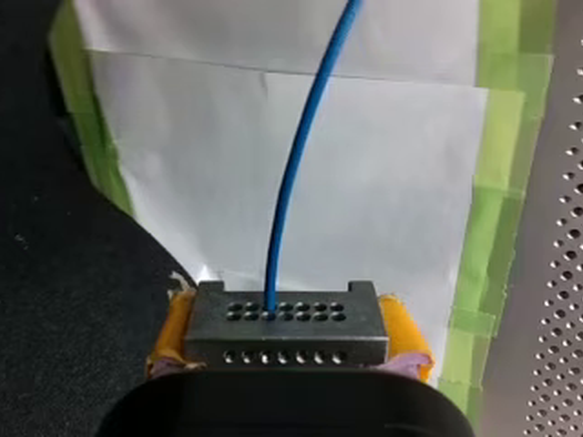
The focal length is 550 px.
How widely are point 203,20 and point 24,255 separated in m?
0.284

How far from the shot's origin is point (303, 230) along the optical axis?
1.872 feet

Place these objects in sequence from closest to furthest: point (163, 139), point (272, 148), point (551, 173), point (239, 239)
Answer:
1. point (551, 173)
2. point (272, 148)
3. point (163, 139)
4. point (239, 239)

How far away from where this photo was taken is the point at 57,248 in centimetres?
56.3

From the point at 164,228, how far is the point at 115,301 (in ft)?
0.352

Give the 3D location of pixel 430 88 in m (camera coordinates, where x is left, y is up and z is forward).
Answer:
(-0.111, 0.104, 0.444)

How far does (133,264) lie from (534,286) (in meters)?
0.412

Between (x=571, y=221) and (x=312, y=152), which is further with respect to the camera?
(x=312, y=152)

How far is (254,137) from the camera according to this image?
533mm

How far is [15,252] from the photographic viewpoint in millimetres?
529

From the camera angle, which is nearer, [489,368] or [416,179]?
[416,179]

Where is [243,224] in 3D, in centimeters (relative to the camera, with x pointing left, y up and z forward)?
(5.3, -0.7, 60.1)

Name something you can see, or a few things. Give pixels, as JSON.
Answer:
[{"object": "grey connector", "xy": [290, 339]}, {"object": "blue cable", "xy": [290, 182]}]

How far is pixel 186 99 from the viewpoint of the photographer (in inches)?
21.33

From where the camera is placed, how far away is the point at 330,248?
565mm

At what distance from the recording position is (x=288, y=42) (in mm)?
474

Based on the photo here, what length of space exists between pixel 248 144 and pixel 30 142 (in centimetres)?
23.8

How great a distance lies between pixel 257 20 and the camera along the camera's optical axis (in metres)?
0.477
